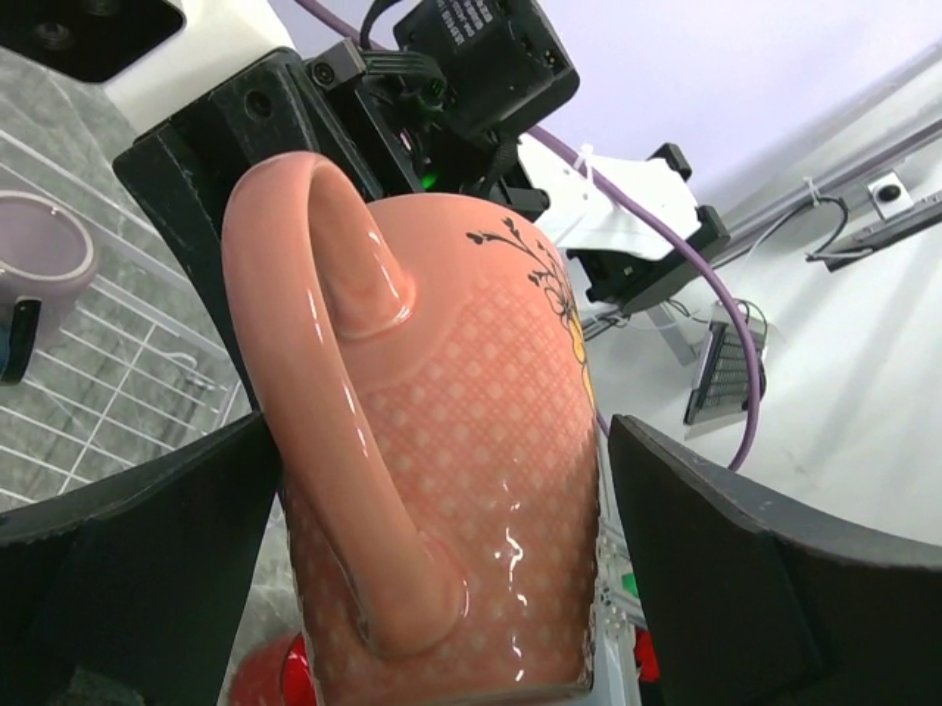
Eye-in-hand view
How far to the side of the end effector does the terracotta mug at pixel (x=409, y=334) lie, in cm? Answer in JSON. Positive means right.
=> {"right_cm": -0.5}
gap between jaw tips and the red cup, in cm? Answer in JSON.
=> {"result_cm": 36.5}
